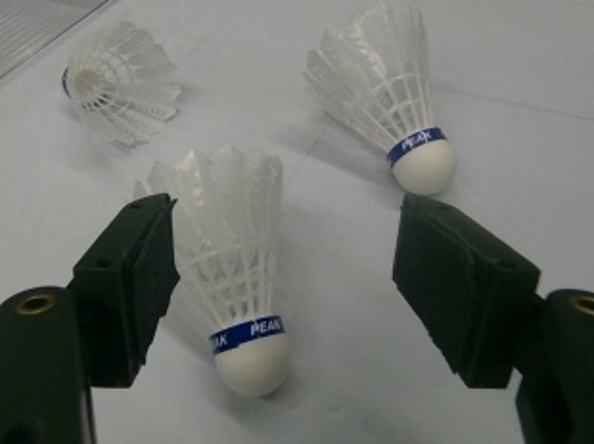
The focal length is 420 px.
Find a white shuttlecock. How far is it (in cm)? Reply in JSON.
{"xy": [366, 67], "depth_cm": 17.8}
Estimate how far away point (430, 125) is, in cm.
17.7
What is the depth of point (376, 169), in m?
0.20
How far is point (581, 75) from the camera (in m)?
0.22
